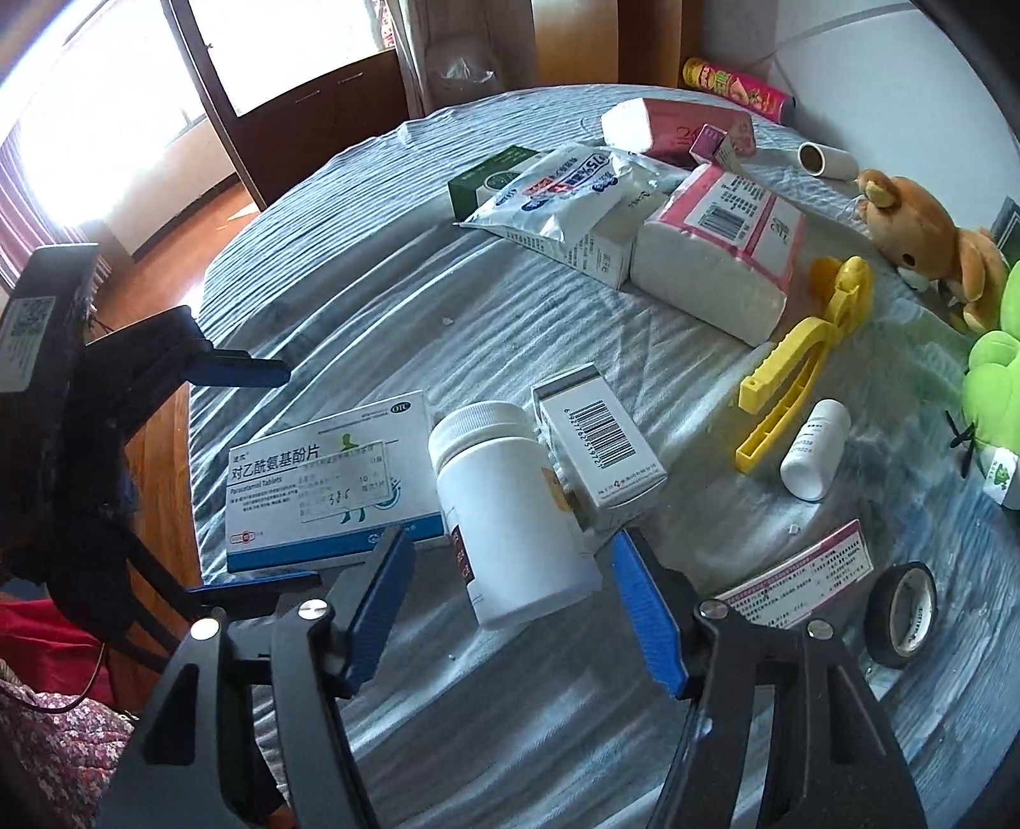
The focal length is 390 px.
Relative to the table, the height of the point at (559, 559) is 1.7 inches.
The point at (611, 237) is 1.3 inches above the table.
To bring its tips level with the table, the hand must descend 1.3 inches.
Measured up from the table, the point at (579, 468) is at 1.2 inches.
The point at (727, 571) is 0.0 inches above the table.
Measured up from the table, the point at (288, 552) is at 0.6 inches.
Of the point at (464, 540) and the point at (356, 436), the point at (464, 540) is higher.
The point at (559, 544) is 1.6 inches above the table.
